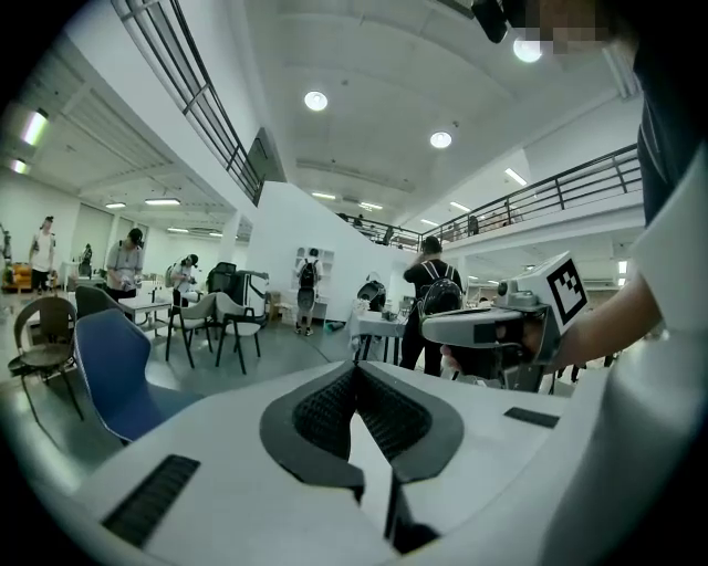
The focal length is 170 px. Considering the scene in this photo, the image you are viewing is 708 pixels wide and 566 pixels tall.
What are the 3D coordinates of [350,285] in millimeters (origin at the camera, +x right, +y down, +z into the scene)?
(-182, 164, 5038)

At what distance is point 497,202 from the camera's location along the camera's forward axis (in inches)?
149.92

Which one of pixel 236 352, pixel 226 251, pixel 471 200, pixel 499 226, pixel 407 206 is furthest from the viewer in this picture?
pixel 407 206

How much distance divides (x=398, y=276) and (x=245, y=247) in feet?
24.134

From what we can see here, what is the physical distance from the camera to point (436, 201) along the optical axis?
7.105 m

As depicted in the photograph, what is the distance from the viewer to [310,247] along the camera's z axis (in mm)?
4732

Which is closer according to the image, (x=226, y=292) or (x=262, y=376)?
(x=262, y=376)

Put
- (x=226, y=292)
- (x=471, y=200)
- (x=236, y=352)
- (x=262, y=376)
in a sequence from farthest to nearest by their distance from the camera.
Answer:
(x=471, y=200) → (x=226, y=292) → (x=236, y=352) → (x=262, y=376)

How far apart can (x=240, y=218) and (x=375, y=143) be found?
18.008 feet

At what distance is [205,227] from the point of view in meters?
5.419

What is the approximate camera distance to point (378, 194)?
28.721ft

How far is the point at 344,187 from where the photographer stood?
8589 millimetres

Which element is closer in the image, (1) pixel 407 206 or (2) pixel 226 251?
(2) pixel 226 251

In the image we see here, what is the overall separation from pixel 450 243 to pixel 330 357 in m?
5.318

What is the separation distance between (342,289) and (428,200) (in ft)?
21.114

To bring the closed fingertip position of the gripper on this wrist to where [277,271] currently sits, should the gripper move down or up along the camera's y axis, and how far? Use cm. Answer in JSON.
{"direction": "up", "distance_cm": 31.1}

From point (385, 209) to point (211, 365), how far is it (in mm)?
11186

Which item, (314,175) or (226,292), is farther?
(314,175)

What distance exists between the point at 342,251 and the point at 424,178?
5.603m

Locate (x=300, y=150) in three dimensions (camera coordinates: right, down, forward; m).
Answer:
(-2.484, -5.787, 6.140)

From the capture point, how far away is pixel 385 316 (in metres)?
2.108

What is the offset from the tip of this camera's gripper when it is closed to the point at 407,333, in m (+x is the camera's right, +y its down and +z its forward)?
(0.620, 0.595, 1.826)

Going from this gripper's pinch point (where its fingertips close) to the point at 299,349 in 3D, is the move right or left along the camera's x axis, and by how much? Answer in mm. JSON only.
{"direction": "left", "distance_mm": 1011}

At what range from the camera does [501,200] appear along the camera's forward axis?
3601 mm

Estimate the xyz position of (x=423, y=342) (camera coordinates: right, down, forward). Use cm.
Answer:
(80.3, 74.3, 185.5)

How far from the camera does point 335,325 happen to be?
4550mm

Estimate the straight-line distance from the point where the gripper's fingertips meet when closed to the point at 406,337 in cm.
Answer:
203.8
